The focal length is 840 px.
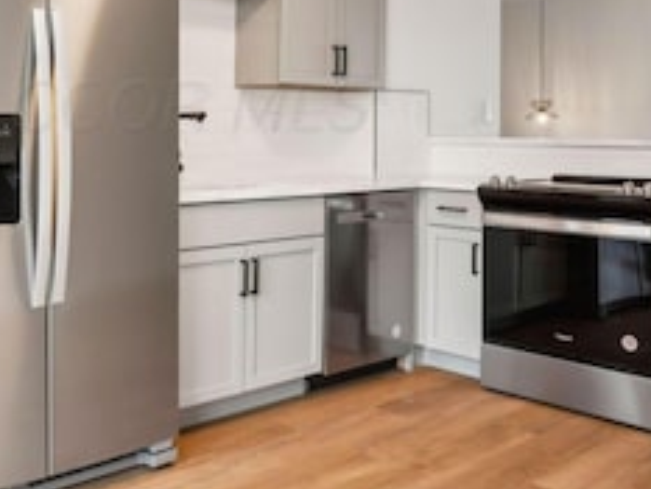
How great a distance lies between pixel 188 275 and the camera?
3313 mm

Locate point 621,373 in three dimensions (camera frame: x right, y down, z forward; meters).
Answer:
(1.19, 0.50, 3.87)

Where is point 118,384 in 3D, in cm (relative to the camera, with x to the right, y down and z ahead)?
(-70, 45, 283)

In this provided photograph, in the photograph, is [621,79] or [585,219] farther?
[621,79]

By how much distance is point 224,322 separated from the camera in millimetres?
3487

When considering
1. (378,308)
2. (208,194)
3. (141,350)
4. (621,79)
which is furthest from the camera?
(621,79)

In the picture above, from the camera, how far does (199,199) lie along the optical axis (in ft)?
10.7

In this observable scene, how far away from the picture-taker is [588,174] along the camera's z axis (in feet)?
14.6

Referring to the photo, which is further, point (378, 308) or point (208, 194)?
point (378, 308)

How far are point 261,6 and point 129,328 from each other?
1.82 m

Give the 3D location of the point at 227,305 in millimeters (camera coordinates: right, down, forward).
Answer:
(-411, 238, 3483)

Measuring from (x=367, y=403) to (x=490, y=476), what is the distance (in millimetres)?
802

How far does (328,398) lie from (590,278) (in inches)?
49.1

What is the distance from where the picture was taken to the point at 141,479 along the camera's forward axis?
3004mm

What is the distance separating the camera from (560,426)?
151 inches

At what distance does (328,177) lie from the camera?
14.7 feet

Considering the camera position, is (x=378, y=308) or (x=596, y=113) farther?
(x=596, y=113)

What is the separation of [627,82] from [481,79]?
428 cm

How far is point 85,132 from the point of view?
8.46 feet

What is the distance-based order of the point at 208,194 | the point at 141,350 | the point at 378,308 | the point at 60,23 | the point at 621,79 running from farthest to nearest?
the point at 621,79, the point at 378,308, the point at 208,194, the point at 141,350, the point at 60,23

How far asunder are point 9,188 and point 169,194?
0.59 metres

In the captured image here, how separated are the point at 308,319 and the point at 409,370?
860mm

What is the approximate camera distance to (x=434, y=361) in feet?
15.1
